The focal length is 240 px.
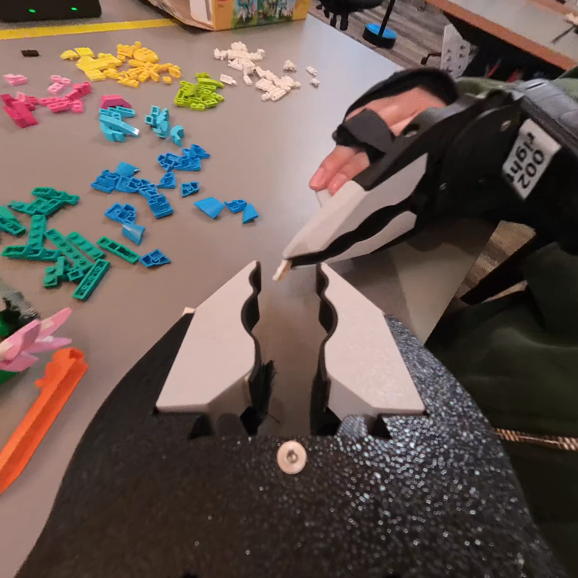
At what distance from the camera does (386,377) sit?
71 millimetres

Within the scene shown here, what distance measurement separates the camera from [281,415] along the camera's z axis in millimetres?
155

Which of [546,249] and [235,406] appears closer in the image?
[235,406]

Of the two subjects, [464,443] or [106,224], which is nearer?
[464,443]

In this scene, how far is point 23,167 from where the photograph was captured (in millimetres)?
210

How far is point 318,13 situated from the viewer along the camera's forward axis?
2681 mm

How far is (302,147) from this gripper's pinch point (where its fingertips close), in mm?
220

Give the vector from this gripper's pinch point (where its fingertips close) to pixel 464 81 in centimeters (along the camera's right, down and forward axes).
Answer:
(14.1, -15.2, 4.3)

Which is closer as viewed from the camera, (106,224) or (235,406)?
(235,406)

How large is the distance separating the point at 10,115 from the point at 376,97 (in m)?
0.328

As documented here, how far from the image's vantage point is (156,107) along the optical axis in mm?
268

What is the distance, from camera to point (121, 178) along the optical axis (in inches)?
8.59

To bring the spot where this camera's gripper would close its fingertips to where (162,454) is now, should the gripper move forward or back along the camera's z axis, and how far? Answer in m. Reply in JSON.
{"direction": "back", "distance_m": 0.099}

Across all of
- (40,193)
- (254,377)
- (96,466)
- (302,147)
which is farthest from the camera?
(302,147)

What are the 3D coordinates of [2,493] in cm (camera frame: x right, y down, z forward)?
(-13.8, 9.8, 11.7)

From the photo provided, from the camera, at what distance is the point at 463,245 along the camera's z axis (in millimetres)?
269

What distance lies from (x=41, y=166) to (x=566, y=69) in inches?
67.70

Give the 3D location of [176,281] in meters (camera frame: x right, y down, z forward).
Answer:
(-0.086, -0.005, 0.186)

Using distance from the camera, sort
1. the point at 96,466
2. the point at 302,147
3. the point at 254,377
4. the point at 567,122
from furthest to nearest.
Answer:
the point at 302,147
the point at 567,122
the point at 254,377
the point at 96,466

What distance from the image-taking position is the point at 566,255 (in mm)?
173

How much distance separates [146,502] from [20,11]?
0.576m

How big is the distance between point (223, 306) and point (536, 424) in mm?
168

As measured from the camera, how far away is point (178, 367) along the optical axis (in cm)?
7.3

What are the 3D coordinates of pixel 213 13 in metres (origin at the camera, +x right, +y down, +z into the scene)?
(-0.124, -0.452, 0.398)

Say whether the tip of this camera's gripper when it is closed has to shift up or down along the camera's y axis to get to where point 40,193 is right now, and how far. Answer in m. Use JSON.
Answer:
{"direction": "up", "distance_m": 0.061}

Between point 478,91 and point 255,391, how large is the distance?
0.274 meters

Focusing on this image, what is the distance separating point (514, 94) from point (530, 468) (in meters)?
0.200
